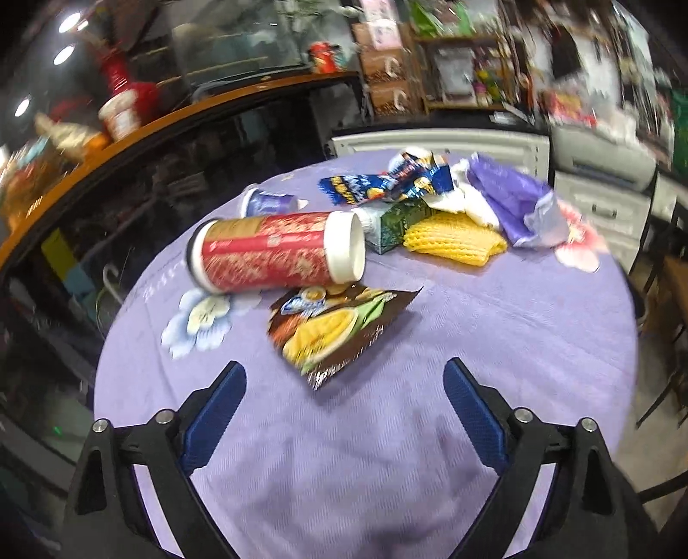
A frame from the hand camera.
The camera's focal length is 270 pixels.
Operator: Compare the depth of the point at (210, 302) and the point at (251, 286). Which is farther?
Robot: The point at (210, 302).
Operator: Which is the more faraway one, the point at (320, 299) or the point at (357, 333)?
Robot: The point at (320, 299).
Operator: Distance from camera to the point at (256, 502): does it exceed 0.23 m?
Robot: No.
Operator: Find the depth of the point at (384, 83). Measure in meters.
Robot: Approximately 0.866 m.
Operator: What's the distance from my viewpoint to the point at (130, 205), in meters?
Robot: Approximately 1.210 m.
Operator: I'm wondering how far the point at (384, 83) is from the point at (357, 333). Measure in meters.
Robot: Approximately 1.153 m.
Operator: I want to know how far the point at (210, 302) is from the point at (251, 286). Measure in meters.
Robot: Approximately 0.088 m.
